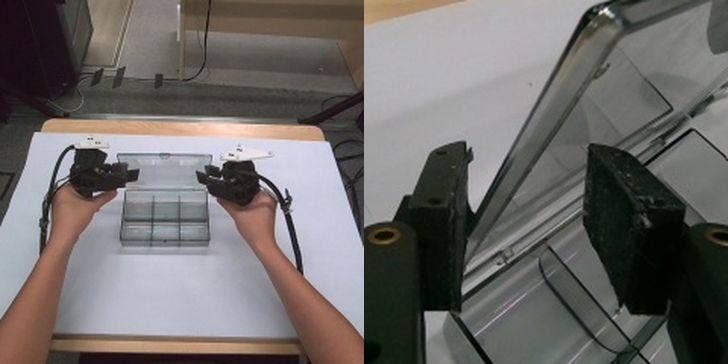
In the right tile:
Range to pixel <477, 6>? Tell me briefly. Roughly 32.6 cm.
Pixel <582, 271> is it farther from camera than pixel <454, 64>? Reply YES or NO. NO
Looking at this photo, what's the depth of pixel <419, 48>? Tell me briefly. Roughly 27.4 cm.
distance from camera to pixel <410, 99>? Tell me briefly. Approximately 24.5 cm.
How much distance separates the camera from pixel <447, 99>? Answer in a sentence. It's roughly 25.6 cm from the lens.
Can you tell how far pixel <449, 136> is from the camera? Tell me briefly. Approximately 23.9 cm.
